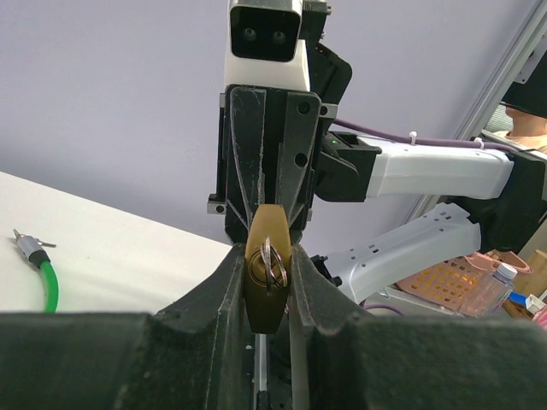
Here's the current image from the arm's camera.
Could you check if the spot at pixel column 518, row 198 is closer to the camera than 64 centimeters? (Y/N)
Y
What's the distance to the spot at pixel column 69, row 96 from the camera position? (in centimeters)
around 62.5 centimeters
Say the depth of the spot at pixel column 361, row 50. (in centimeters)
around 60.5 centimeters
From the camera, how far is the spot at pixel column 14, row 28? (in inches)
around 22.7 inches
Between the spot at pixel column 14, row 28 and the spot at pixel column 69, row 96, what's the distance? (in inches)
around 5.1 inches
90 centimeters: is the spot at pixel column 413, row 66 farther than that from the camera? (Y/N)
N
